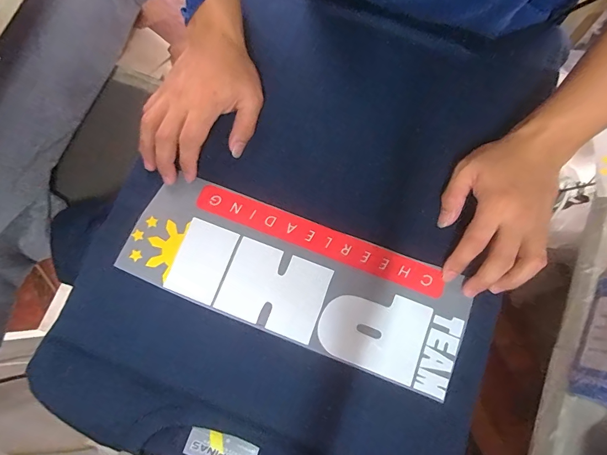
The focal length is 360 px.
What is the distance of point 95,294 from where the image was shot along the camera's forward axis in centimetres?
36.2

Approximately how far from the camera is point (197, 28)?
35.8 centimetres

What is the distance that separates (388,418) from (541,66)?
1.374 feet

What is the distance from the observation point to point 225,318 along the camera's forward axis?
0.35m

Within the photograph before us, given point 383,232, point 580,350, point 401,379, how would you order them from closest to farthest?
point 401,379, point 383,232, point 580,350

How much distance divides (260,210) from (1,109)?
323 mm

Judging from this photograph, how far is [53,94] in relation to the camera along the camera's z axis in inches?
17.14

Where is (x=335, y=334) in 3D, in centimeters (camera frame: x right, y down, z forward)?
(3.0, 10.2, 34.3)

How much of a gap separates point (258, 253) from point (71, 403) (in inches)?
9.11

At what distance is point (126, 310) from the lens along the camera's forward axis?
13.97 inches

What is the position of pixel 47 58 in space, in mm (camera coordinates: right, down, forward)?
(-303, -200, 424)

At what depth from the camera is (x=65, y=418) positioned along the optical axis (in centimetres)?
34.7

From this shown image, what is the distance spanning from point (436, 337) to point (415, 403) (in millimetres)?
64

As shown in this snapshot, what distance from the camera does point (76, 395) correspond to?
0.35 m

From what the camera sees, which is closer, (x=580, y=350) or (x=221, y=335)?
(x=221, y=335)

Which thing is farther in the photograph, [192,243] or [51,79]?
[51,79]

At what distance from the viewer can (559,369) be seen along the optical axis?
478mm

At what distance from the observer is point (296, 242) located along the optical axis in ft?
1.19

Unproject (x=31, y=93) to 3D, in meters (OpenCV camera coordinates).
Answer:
(-0.315, -0.155, 0.415)

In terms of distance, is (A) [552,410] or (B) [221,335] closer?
(B) [221,335]

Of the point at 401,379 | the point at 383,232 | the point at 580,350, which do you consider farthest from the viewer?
the point at 580,350

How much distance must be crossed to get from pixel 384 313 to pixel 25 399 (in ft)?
2.94

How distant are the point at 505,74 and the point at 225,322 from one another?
0.41 m
